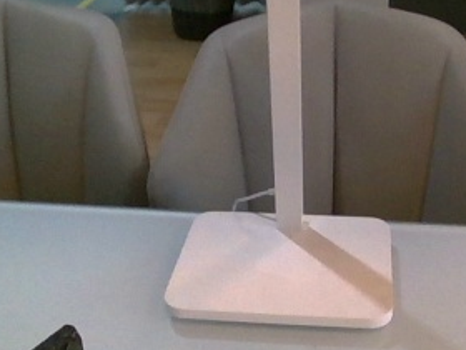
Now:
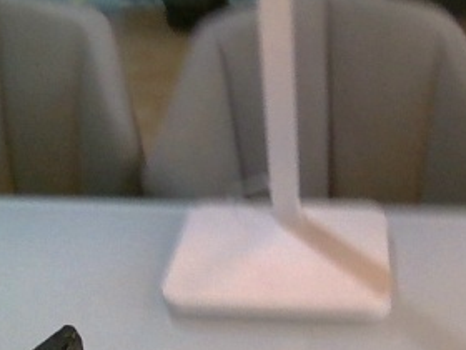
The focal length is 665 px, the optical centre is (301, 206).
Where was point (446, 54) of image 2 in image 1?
[452, 66]
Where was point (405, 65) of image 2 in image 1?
[410, 77]
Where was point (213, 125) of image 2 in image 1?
[219, 133]
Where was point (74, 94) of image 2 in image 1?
[80, 99]
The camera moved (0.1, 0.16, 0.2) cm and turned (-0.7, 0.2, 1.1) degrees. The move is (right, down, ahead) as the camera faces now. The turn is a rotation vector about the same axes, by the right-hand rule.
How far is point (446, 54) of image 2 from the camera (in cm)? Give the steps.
Same point in image 1: (452, 66)
Lens distortion: small
Corrected for the turn = (452, 66) rotated by (0.7, -0.2, -1.1) degrees = (447, 55)
Shift in x = 447 - 446 = 1 px, too small to triangulate
Depth ≈ 86.2 cm
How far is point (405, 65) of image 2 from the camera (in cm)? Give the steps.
Same point in image 1: (410, 77)
Lens distortion: small
Corrected for the turn = (410, 77) rotated by (0.7, -0.2, -1.1) degrees = (405, 67)
Shift in y = 67 - 65 = 2 px, too small to triangulate
Depth ≈ 89.8 cm
